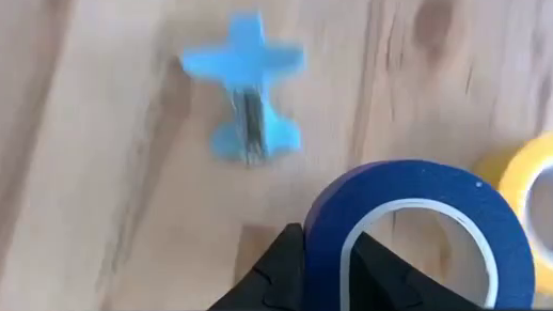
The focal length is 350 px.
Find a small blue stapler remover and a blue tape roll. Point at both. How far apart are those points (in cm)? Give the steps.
Small blue stapler remover: at (247, 63), depth ≈ 10.8 cm
Blue tape roll: at (384, 187), depth ≈ 8.8 cm
Difference across the image ≈ 5.3 cm
Depth difference = 10.8 - 8.8 = 2.0 cm
Straight-line distance = sqrt(difference across the image^2 + depth difference^2) = sqrt(5.3^2 + 2.0^2) = 5.7 cm
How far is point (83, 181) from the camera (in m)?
0.142
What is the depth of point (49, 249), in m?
0.139
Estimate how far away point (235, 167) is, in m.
0.146
